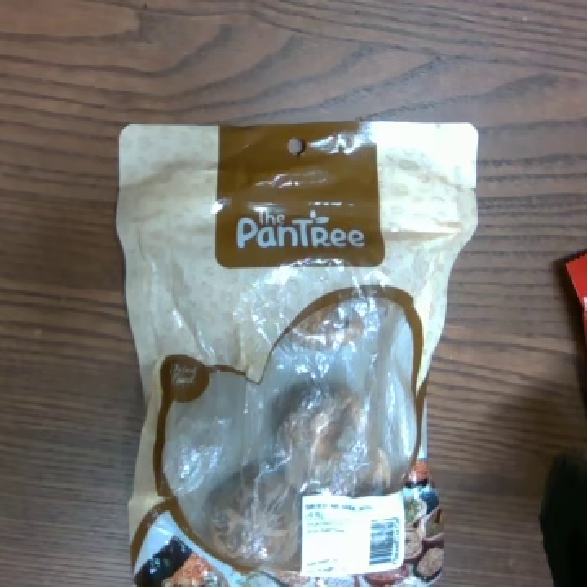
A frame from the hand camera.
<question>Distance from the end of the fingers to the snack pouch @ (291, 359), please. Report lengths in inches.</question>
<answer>5.2</answer>
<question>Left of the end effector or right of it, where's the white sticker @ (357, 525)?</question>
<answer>right</answer>
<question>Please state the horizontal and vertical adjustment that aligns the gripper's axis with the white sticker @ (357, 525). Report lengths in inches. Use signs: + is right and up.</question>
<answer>1.9, -4.9</answer>
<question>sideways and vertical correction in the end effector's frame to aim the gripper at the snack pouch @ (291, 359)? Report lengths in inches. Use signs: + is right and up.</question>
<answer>0.7, -2.0</answer>
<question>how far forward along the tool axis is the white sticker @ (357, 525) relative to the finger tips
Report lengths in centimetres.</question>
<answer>9.5</answer>
